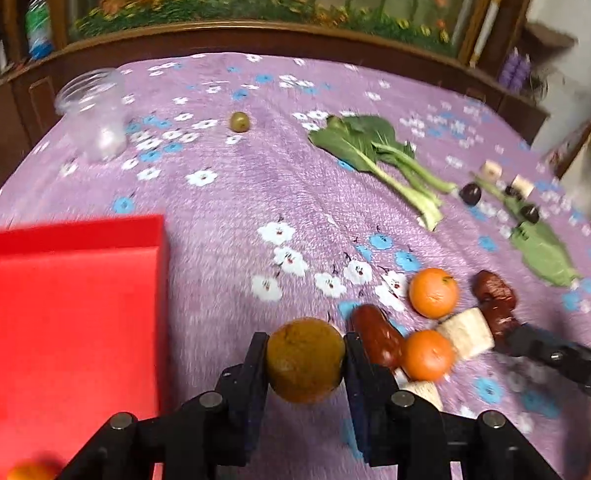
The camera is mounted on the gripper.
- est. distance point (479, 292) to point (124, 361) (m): 0.261
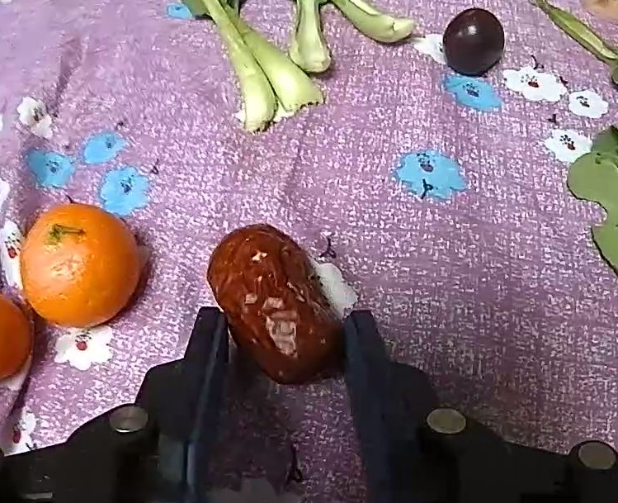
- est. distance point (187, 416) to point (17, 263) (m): 0.101
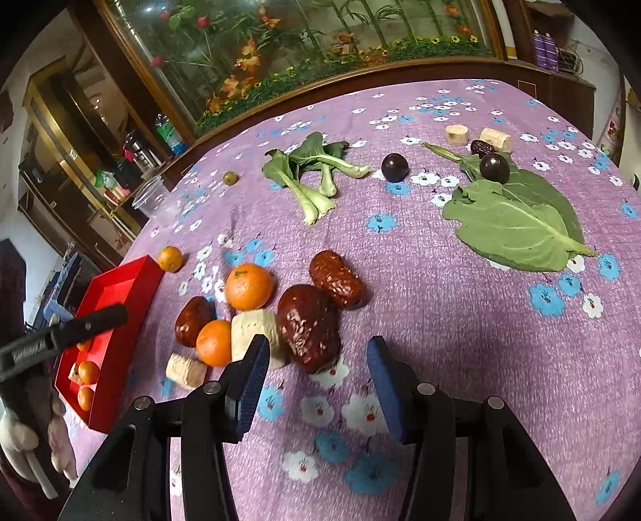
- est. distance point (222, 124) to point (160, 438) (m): 1.492
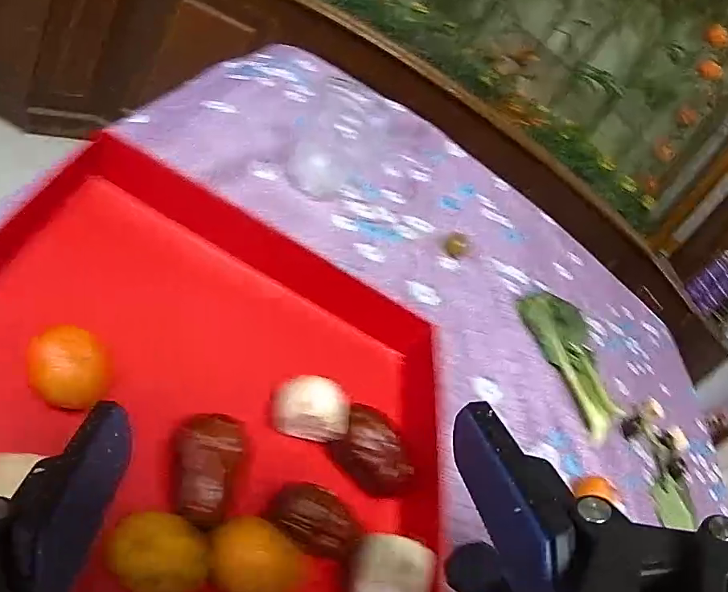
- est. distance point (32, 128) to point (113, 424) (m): 1.603
